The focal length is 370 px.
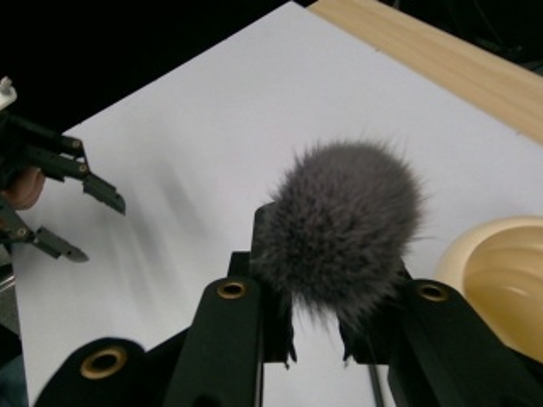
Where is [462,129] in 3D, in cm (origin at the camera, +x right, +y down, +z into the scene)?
(18.6, -7.2, 35.7)

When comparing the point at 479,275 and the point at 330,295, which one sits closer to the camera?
the point at 330,295

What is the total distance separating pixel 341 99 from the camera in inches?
16.73

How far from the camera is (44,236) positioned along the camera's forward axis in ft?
0.907

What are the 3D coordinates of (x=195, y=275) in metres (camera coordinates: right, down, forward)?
(-0.071, 0.068, 0.347)

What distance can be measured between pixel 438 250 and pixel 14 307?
4.502 ft

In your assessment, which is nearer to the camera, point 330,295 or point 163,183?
point 330,295

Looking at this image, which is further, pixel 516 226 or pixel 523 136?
pixel 523 136

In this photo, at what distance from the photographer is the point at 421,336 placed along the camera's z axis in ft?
0.200

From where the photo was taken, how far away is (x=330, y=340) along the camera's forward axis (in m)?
0.281

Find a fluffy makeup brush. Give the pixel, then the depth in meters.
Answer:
(341, 229), 0.071 meters

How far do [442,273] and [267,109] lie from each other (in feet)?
1.021

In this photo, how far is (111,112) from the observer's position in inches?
20.81

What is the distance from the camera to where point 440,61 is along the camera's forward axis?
453mm

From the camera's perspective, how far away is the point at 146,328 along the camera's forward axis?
1.084 ft

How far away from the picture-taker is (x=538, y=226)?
0.195 m

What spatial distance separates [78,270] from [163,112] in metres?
0.231

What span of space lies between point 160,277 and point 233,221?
0.089 metres
